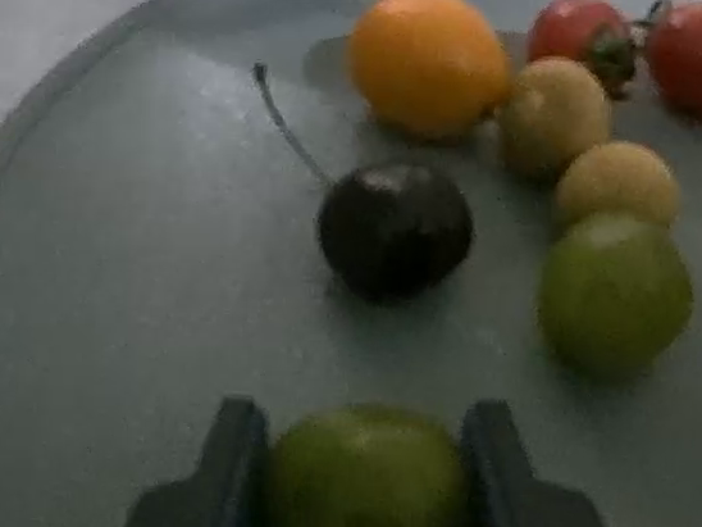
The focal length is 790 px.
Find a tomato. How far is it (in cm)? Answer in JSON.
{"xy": [580, 30], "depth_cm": 17.8}
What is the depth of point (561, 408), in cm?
13.8
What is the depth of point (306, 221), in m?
0.165
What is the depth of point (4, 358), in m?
0.139
